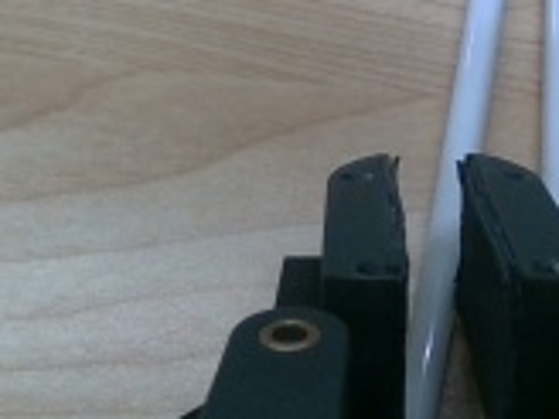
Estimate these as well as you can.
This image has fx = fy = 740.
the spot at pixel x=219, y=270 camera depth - 5 inches
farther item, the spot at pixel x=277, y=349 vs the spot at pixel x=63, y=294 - the spot at pixel x=63, y=294
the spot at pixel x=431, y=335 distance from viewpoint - 4 inches
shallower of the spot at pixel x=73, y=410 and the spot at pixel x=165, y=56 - the spot at pixel x=73, y=410
